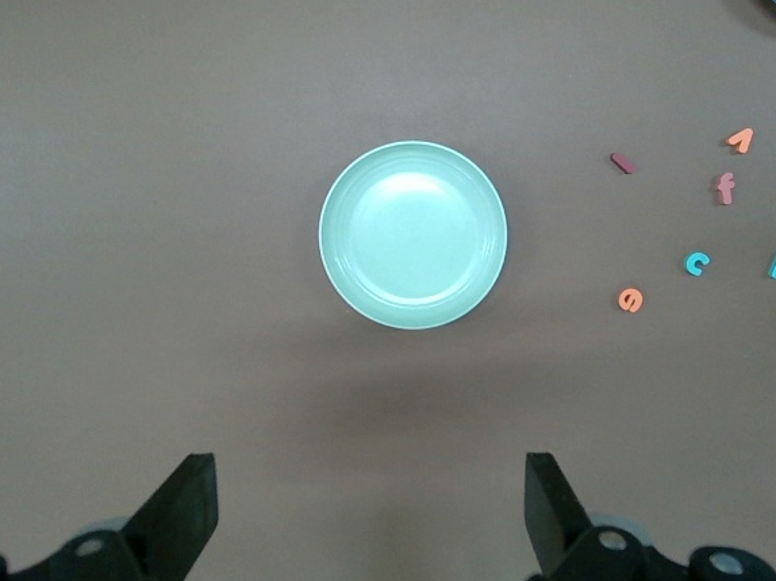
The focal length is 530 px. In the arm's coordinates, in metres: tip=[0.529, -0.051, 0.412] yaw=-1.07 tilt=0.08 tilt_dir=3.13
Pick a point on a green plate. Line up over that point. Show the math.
Green plate: pixel (411, 237)
Spot straight below the gripper: (411, 263)
Offset right in the picture ≈ 0.000 m
Offset up in the picture ≈ 0.027 m
Picture right, in the arm's axes = (cos(yaw), sin(yaw)) = (cos(-1.07), sin(-1.07)) = (0.480, -0.877)
Picture up, in the arm's axes = (-sin(yaw), cos(yaw)) = (0.877, 0.480)
Move = offset right × picture right + offset up × picture up = 0.000 × (0.480, -0.877) + 0.027 × (0.877, 0.480) = (0.024, 0.013) m
New position = tip + move = (0.529, -0.051) + (0.024, 0.013) = (0.553, -0.038) m
Distance to move = √(0.024² + 0.013²) = 0.027 m
Lined up before the move (within 0.02 m)? 0.027 ≥ 0.02, so no
